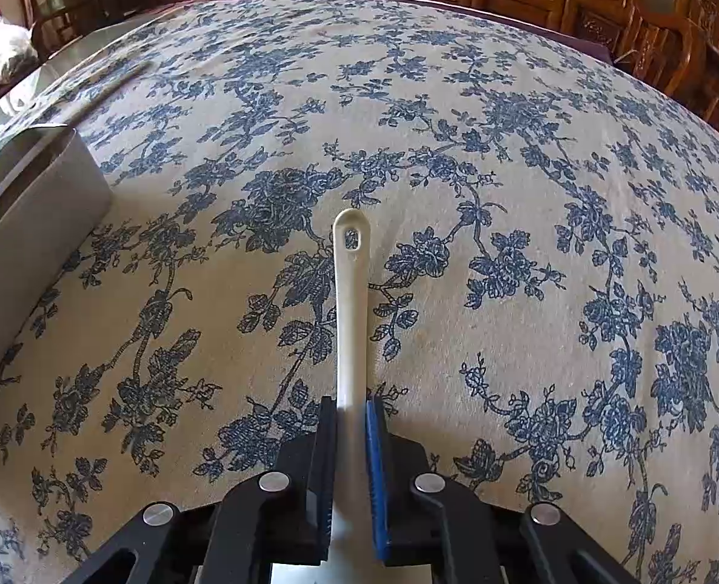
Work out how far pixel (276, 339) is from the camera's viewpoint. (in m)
0.144 metres
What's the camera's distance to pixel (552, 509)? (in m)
0.063 metres
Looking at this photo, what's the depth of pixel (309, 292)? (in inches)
6.1 inches
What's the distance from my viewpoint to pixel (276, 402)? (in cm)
13.0 centimetres
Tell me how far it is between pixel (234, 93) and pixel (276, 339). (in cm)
22.5 centimetres
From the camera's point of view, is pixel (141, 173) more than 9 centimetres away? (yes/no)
yes
